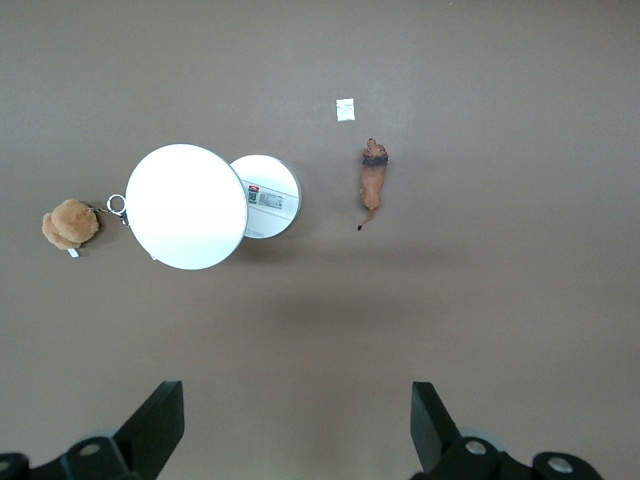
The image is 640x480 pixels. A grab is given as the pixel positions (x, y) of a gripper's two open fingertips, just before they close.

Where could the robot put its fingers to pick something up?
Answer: [[354, 175], [392, 175]]

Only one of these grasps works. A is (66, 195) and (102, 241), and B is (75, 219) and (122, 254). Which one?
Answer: A

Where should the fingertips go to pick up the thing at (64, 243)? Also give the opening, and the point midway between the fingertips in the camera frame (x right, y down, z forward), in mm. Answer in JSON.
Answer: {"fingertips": [[62, 199], [89, 249]], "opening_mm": 84, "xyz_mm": [-377, -31, 587]}

